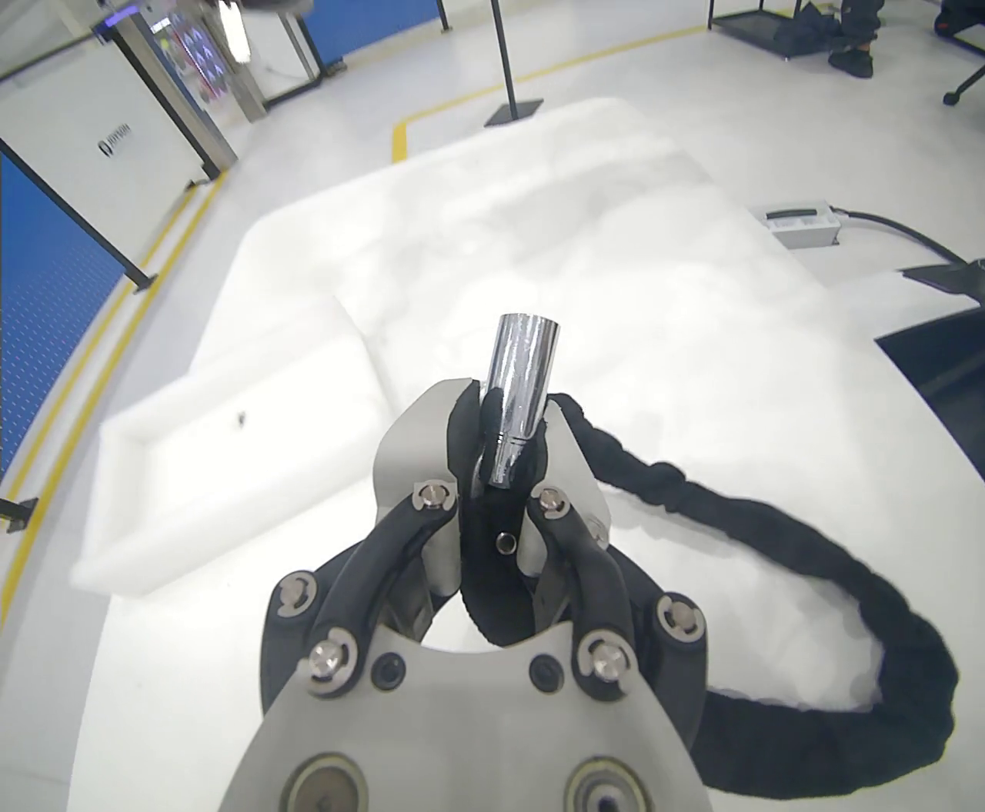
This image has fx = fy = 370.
1. Quick check: width of the chrome cylinder (cm)?
1.8 cm
2. What does the shallow white foam tray at (248, 440) measure lengthwise?
[1] 36.6 cm [2] 25.6 cm
[2] 25.6 cm
3. I need the actual distance from the shallow white foam tray at (248, 440) to the chrome cylinder at (518, 379), not the on-screen one.
[1] 29.4 cm [2] 126.8 cm [3] 14.1 cm [4] 61.0 cm
[1] 29.4 cm
